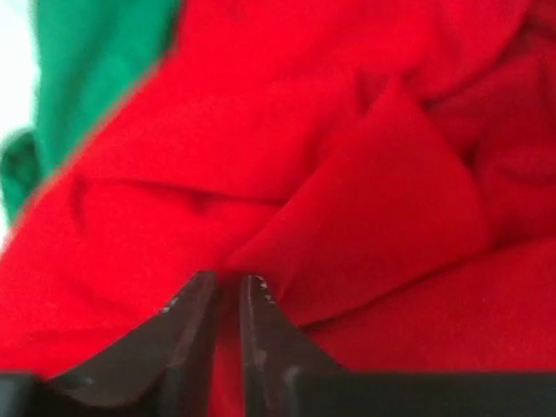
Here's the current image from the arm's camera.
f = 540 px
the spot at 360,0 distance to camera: 15.1 cm
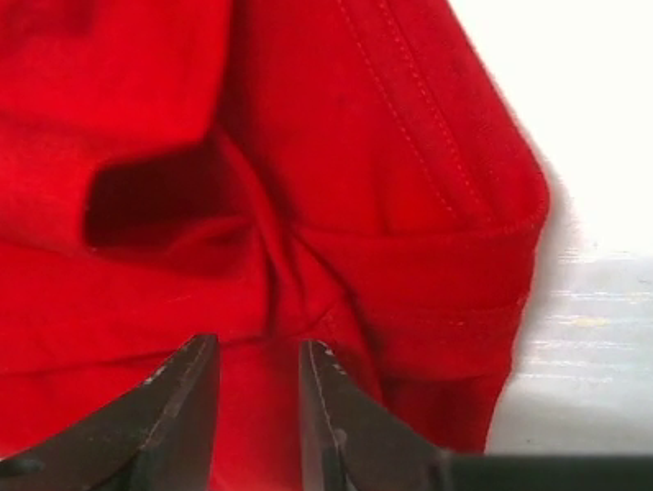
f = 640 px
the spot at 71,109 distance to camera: 16.7 cm
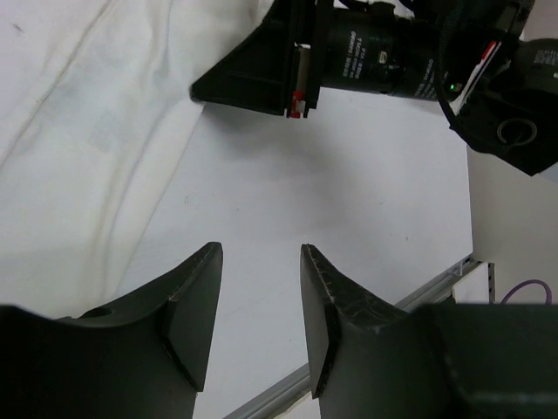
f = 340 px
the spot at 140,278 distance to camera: 25.9 cm
